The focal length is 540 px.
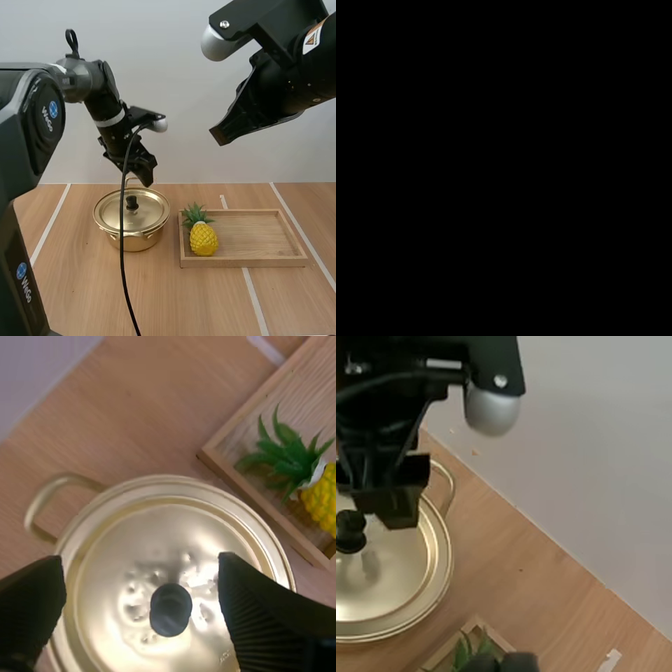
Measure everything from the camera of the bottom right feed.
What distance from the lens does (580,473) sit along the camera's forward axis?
52.9cm

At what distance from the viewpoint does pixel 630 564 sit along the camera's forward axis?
54.7 centimetres

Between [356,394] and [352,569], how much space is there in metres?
0.163

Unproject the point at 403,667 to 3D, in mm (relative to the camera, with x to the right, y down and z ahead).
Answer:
(-85, 141, 468)

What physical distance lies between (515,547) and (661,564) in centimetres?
15.6

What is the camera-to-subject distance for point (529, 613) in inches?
21.17

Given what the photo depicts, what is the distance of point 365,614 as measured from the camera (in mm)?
412

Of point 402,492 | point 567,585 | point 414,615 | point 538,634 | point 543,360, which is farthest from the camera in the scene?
point 567,585

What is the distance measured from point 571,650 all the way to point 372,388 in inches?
13.04

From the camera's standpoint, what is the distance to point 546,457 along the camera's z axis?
21.57 inches

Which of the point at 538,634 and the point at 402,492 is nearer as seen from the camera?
the point at 402,492

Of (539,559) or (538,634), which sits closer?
(538,634)

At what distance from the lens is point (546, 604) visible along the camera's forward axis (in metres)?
0.549

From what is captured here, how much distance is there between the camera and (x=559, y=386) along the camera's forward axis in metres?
0.494

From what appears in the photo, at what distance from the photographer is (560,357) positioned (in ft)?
1.567

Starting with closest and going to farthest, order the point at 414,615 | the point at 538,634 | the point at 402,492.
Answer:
the point at 402,492 → the point at 414,615 → the point at 538,634

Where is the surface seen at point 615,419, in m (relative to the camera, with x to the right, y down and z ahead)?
(0.100, -0.074, 0.473)

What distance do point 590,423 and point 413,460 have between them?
0.687 ft

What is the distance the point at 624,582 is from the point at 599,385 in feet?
0.716

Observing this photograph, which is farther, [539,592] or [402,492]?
[539,592]

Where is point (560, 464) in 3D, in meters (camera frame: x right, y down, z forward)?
(0.057, -0.039, 0.540)

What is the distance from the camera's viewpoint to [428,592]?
1.437 ft

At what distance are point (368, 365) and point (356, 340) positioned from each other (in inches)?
0.55
